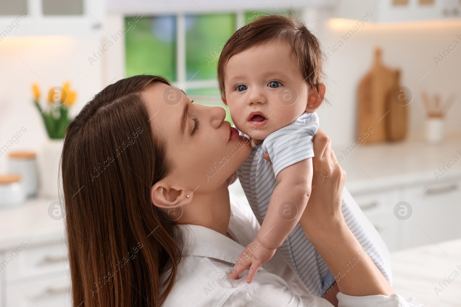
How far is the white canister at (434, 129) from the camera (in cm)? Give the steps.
Edges: (434, 117), (434, 144)
Physical span ≈ 18.9 cm
Apparent span = 144 - 117 = 27 px
Focal length ≈ 440 px
Depth = focal length × physical span / apparent span = 440 × 18.9 / 27 = 308.0 cm
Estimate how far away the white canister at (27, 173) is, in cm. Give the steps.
Edges: (20, 151), (27, 197)
Physical span ≈ 21.7 cm
Apparent span = √((27 - 20)² + (197 - 151)²) = 47 px
Depth = focal length × physical span / apparent span = 440 × 21.7 / 47 = 203.1 cm
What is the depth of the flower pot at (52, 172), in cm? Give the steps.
Edges: (53, 139), (48, 197)
Physical span ≈ 26.9 cm
Apparent span = √((53 - 48)² + (197 - 139)²) = 58 px
Depth = focal length × physical span / apparent span = 440 × 26.9 / 58 = 204.1 cm
